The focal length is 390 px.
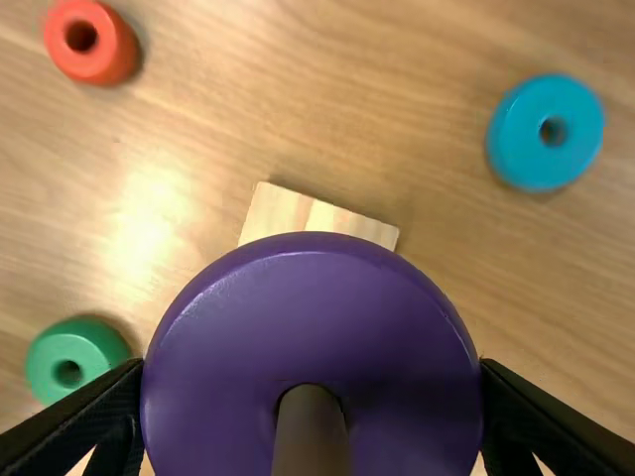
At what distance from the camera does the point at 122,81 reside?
0.217 m

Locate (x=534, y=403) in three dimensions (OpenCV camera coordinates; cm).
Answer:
(3.9, 2.8, 6.6)

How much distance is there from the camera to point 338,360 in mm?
75

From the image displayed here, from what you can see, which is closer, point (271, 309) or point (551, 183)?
point (271, 309)

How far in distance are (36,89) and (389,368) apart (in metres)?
0.249

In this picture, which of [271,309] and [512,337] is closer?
[271,309]

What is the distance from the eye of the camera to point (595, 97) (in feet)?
0.670

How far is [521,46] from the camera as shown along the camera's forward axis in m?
0.218

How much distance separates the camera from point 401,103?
0.222 meters

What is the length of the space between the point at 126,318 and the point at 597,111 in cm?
29.7

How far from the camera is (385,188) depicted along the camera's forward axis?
0.754 ft

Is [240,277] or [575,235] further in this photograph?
[575,235]

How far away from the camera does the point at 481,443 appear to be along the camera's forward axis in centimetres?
7.2

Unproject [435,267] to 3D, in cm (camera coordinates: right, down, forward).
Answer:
(7.6, 1.7, 23.8)

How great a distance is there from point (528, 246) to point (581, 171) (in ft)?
0.170

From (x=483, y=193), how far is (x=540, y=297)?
3.03 inches

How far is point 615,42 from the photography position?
0.219 m

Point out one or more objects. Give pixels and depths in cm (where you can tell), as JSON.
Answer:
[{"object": "purple ring", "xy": [313, 298]}, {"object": "peg", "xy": [313, 436], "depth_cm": 6.2}]
